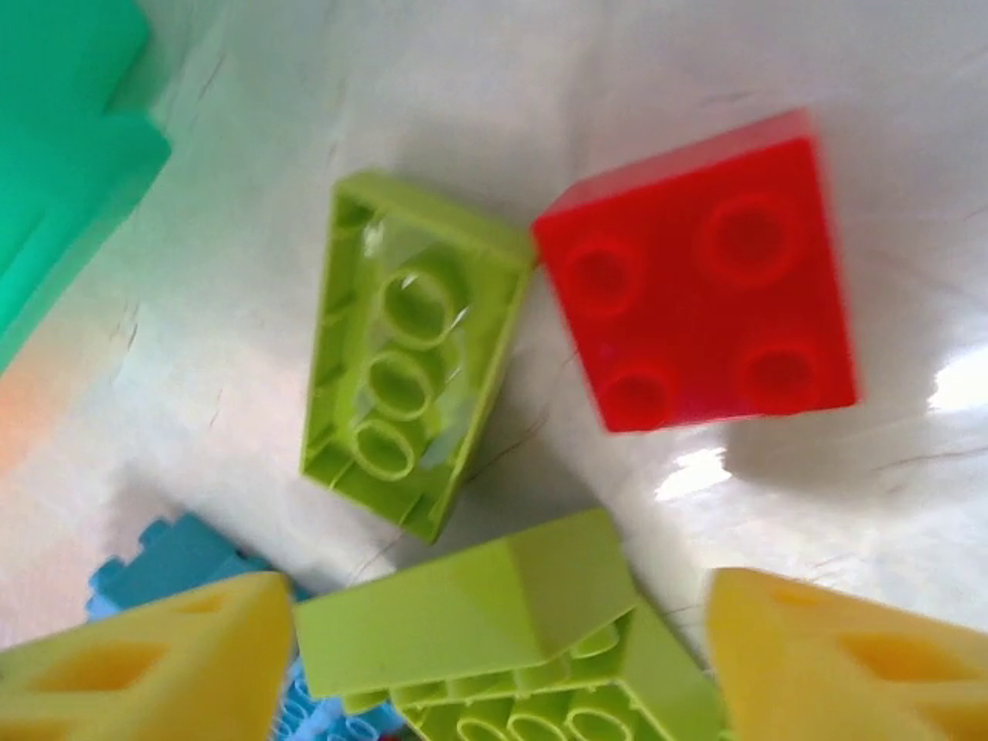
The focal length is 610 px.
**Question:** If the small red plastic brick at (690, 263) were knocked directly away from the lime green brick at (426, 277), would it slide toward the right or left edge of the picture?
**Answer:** right

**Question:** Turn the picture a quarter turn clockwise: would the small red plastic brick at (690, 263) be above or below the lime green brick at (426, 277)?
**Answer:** below

